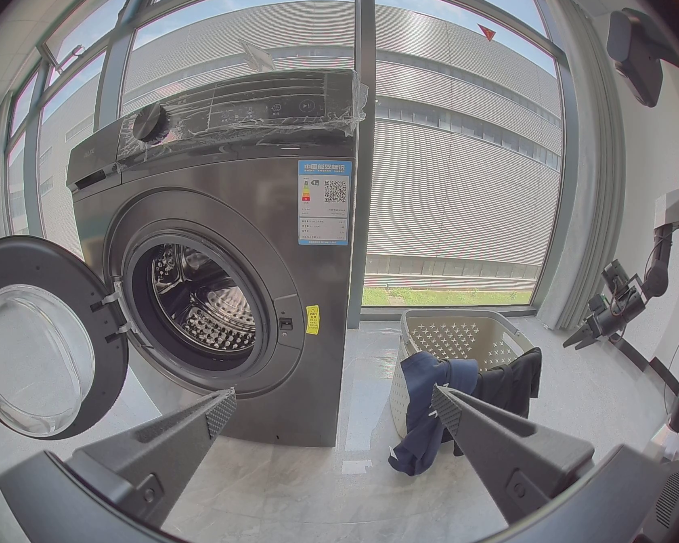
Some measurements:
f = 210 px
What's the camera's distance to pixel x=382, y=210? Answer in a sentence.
That's 1.032 m.
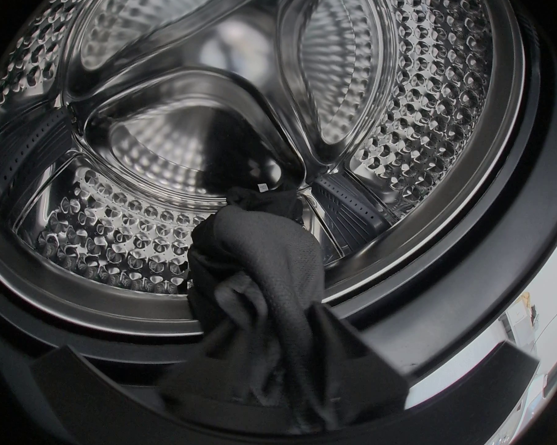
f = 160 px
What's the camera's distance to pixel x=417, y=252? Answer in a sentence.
That's 0.088 m.
